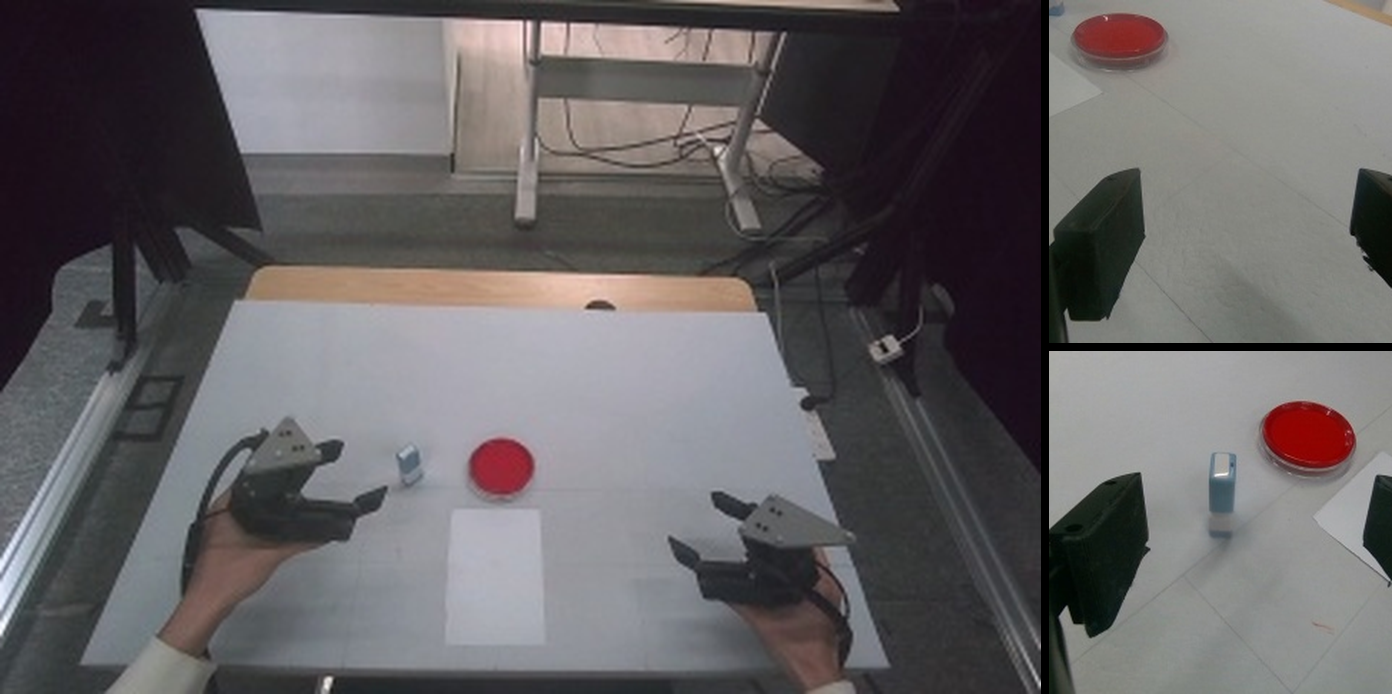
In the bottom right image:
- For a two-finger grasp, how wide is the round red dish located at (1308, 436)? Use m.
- 0.076 m
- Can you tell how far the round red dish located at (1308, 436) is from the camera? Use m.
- 0.254 m
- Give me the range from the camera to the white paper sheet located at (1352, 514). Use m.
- 0.229 m
